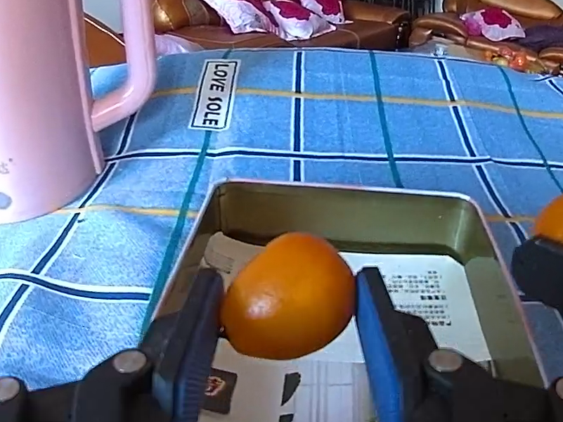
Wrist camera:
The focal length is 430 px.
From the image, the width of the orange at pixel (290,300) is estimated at 37 mm.
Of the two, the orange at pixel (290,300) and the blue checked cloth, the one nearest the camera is the orange.
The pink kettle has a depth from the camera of 244 mm.
